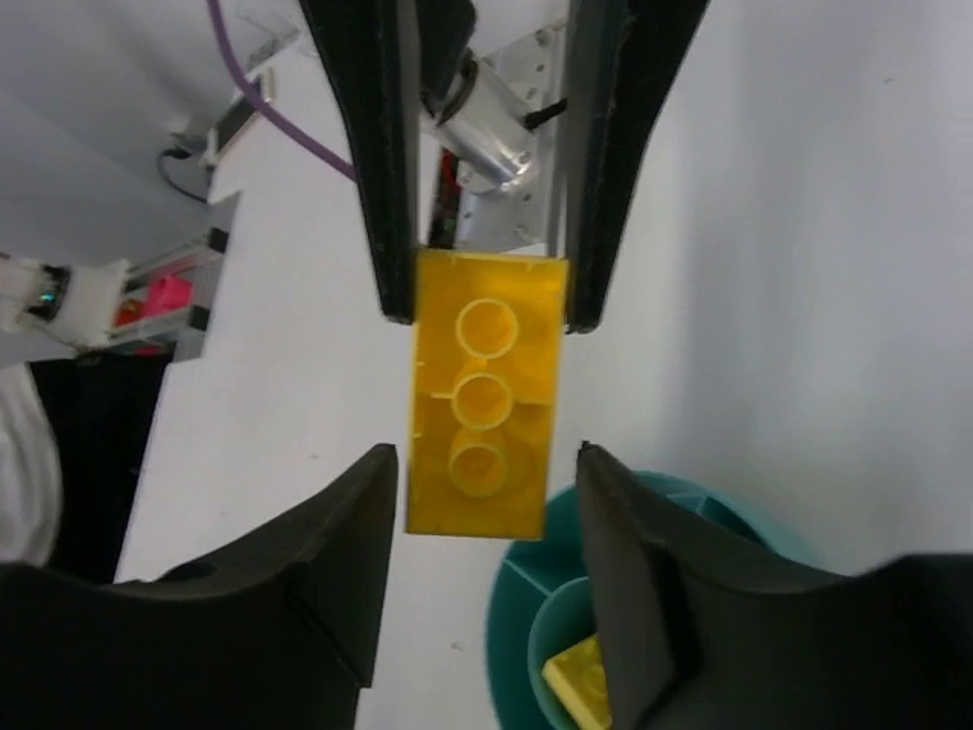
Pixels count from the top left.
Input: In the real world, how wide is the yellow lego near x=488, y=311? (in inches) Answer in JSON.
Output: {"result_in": 1.2}
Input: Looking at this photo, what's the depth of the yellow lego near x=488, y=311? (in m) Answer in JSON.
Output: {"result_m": 0.124}
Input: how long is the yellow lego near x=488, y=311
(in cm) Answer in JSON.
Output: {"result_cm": 6.2}
